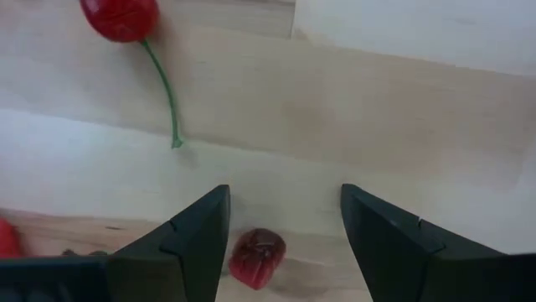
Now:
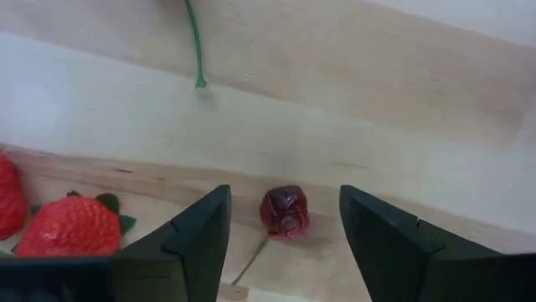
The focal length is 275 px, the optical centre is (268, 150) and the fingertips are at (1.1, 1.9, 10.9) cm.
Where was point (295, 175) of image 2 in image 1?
[276, 224]
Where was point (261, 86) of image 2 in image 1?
[239, 140]
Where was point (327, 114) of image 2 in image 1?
[308, 161]
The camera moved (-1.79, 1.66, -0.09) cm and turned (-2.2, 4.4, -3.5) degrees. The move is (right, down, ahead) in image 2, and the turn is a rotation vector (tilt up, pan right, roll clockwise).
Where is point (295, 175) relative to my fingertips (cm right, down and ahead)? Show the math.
In image 1: (276, 224)
Lens distortion: small
Without the rotation = (276, 224) rotated by (2.2, -4.4, 3.5) degrees = (251, 213)
Disparity in x = 251 - 295 = -44 px
Pixels from centre = 251 - 268 = -17 px
Depth = (focal length * move right - pixels from centre * move ahead) / disparity = (275 * (-1.79) - (-17) * (-0.09)) / (-44) = (-492.25 - 1.53) / (-44) = -493.78 / (-44) = 11.2 cm
Right of the camera = (x - centre x) * depth / focal length = (295 - 268) * 11.2 / 275 = 1.1 cm
Down from the camera = (y - centre y) * depth / focal length = (175 - 150) * 11.2 / 275 = 1.0 cm
From the fingertips = (right, down, depth) - fingertips = (1.1, 1.0, 11.2) - (1.1, 1.9, 10.9) = (0.0, -0.9, 0.3) cm
If I closed now, would that point be between the fingertips? maybe
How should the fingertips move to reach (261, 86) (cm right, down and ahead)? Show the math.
In image 1: (239, 140)
Lens distortion: small
Without the rotation = (239, 140) rotated by (2.2, -4.4, 3.5) degrees = (218, 127)
Disparity in x = 218 - 261 = -43 px
Pixels from centre = 218 - 268 = -50 px
Depth = (focal length * move right - pixels from centre * move ahead) / disparity = (275 * (-1.79) - (-50) * (-0.09)) / (-43) = (-492.25 - 4.5) / (-43) = -496.75 / (-43) = 11.6 cm
Right of the camera = (x - centre x) * depth / focal length = (261 - 268) * 11.6 / 275 = -0.3 cm
Down from the camera = (y - centre y) * depth / focal length = (86 - 150) * 11.6 / 275 = -2.7 cm
From the fingertips = (right, down, depth) - fingertips = (-0.3, -2.7, 11.6) - (1.1, 1.9, 10.9) = (-1.4, -4.6, 0.7) cm
If I closed now, would that point be between the fingertips? no
